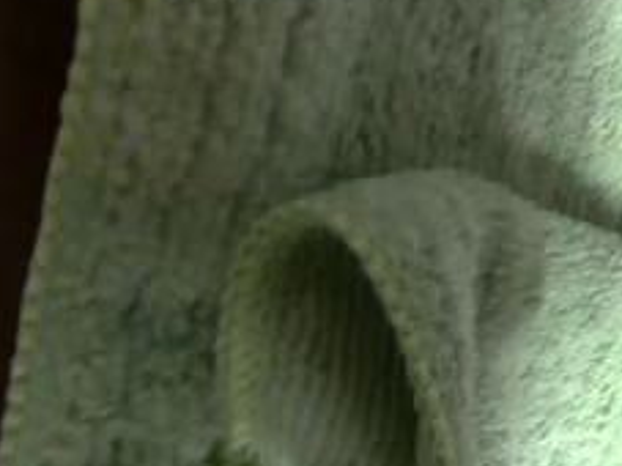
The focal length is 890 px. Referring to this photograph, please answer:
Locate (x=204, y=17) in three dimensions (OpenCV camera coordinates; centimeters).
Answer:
(-0.9, -2.0, 8.7)

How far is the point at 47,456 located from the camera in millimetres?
97

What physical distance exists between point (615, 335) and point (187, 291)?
66mm

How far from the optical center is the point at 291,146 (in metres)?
0.10

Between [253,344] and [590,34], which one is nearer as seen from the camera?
[253,344]

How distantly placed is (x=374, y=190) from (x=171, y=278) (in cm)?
2.3

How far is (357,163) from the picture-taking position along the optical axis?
0.352 ft

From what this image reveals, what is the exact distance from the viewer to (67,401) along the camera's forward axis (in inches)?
3.74

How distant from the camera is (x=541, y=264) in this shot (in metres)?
0.12

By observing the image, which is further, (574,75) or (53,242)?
(574,75)

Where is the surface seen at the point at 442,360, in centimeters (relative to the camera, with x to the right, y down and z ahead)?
(1.4, 1.4, 9.6)

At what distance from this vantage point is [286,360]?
103mm

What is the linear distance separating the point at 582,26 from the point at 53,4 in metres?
0.07

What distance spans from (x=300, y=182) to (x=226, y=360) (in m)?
0.02

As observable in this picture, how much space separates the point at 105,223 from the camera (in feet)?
0.30

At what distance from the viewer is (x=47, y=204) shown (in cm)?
8.9

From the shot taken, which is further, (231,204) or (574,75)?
(574,75)

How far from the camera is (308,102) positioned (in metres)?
0.10

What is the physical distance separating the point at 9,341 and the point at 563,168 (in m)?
0.08

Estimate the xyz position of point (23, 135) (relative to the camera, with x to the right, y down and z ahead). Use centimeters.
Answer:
(-2.7, -0.9, 9.4)

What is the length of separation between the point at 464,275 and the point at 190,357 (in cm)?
3.2
